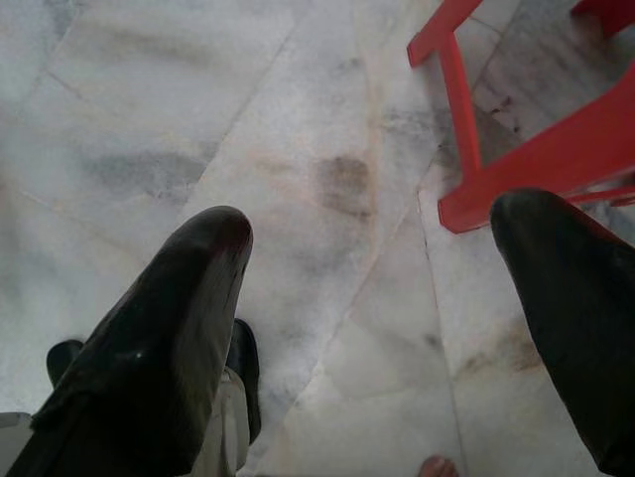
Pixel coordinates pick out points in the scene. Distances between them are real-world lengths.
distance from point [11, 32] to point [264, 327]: 64.1 centimetres
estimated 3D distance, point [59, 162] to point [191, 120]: 22.9 centimetres
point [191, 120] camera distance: 66.1 centimetres
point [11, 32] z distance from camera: 65.0 centimetres
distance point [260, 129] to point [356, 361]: 42.3 centimetres
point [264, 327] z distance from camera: 66.3 centimetres
